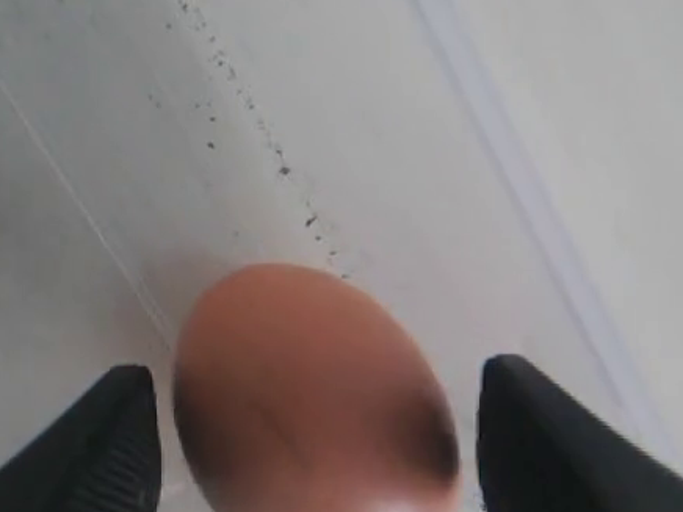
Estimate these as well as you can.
the spot at (353, 177) vs the spot at (36, 415) farther:
spot at (353, 177)
the spot at (72, 147) vs the spot at (339, 257) farther:
spot at (339, 257)
the spot at (165, 461) camera depth (cm):
14.9
the spot at (107, 57) distance from viewpoint (cm):
13.8
the spot at (47, 61) z-depth (cm):
13.3
